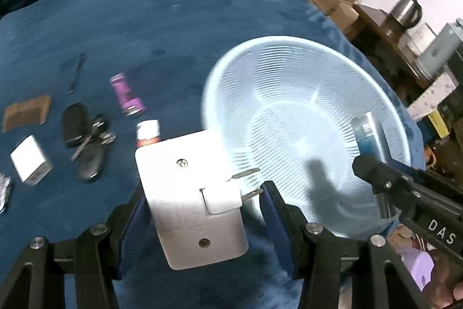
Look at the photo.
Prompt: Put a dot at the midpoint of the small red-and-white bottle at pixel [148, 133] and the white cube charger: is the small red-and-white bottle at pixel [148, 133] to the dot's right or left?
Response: Right

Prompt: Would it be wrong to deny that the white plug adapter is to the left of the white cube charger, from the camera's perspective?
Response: No

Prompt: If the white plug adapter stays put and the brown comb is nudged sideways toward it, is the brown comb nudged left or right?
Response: Right

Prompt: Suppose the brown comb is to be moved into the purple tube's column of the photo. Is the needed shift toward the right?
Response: Yes

